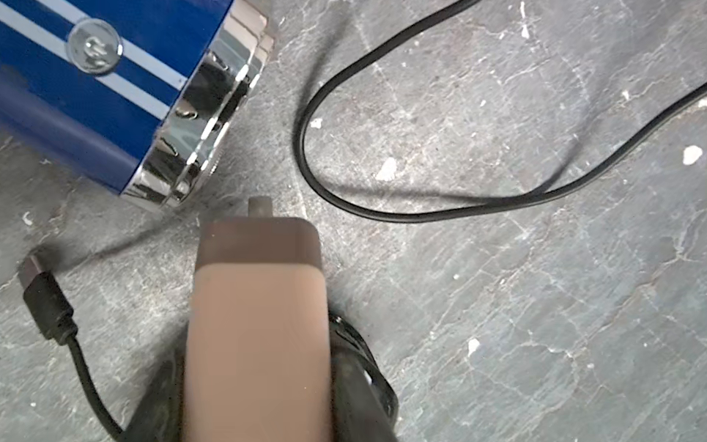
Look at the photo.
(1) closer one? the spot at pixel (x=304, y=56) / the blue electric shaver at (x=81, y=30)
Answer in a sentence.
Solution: The blue electric shaver at (x=81, y=30) sits closer.
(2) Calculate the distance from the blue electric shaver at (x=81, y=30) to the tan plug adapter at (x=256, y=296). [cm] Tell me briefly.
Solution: roughly 5.9 cm
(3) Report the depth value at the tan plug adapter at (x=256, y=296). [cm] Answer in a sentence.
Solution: I'd estimate 9.5 cm.
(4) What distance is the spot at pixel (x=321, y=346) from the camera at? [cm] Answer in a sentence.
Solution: I'd estimate 9.5 cm.
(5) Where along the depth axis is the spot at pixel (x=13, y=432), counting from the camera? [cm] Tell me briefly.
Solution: Roughly 14.7 cm.
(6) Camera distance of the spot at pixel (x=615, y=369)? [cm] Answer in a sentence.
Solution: I'd say 22.3 cm.
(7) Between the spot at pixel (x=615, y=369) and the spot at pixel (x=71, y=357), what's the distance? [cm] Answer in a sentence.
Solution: It's about 19.7 cm.
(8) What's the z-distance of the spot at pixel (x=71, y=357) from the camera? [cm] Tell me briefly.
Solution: About 14.5 cm from the camera.
